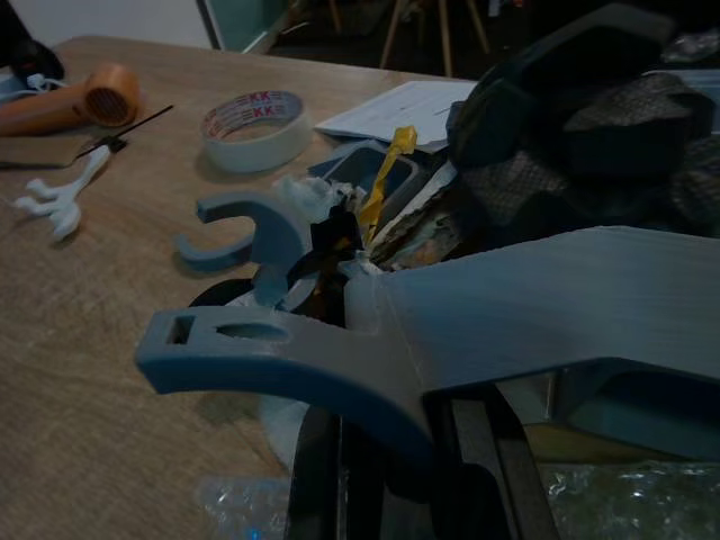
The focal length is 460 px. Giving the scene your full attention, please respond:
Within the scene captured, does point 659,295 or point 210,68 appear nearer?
point 659,295

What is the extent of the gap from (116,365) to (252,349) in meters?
0.189

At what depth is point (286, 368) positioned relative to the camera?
2.41 inches

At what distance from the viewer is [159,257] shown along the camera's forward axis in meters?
0.277

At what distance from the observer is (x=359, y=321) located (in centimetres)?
7.7

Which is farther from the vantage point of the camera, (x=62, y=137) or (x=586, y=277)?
(x=62, y=137)

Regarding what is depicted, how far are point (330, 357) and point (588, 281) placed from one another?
4.2 centimetres

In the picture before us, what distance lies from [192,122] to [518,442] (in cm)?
43.0

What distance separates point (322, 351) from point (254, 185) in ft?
0.920

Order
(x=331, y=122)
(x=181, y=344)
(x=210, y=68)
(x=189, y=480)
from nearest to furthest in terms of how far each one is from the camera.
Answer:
(x=181, y=344), (x=189, y=480), (x=331, y=122), (x=210, y=68)

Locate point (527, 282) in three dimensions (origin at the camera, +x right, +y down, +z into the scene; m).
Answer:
(0.027, 0.003, 0.075)

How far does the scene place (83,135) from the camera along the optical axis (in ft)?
1.375

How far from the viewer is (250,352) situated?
0.061 m

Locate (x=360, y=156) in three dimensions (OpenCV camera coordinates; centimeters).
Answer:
(0.0, -6.7, 28.5)

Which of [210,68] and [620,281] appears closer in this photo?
[620,281]

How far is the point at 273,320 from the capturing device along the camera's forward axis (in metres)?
0.065

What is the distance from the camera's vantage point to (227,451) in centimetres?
17.5

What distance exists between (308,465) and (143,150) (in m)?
0.393

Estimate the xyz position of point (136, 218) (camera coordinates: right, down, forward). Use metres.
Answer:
(-0.153, -0.032, 0.313)

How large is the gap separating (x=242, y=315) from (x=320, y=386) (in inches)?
0.61

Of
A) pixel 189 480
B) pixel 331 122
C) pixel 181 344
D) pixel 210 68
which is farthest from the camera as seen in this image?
pixel 210 68

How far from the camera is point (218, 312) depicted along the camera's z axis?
0.067m

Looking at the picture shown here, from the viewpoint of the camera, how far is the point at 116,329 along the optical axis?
0.235m
